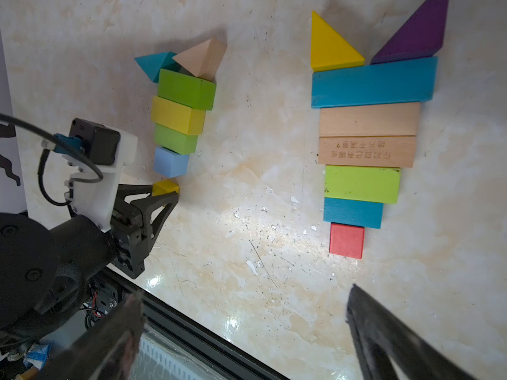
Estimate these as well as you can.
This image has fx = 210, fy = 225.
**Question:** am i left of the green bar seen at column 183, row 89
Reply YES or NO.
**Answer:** NO

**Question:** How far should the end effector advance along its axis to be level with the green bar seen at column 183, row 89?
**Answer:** 19.6 centimetres

